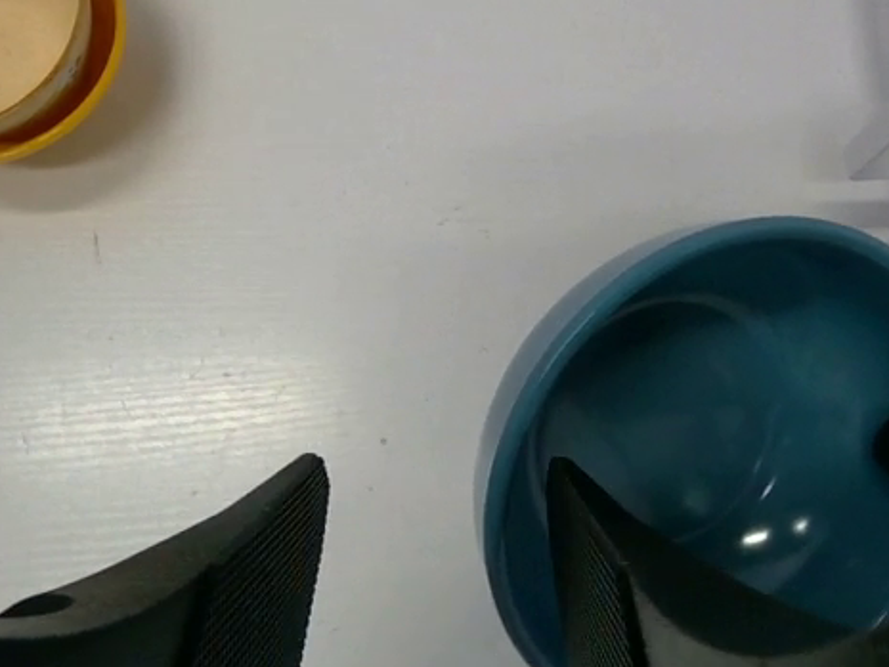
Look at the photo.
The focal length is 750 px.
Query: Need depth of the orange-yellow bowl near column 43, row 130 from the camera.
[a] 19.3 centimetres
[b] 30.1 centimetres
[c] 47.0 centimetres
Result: b
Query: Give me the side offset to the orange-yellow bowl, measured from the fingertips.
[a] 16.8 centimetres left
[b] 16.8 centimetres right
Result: a
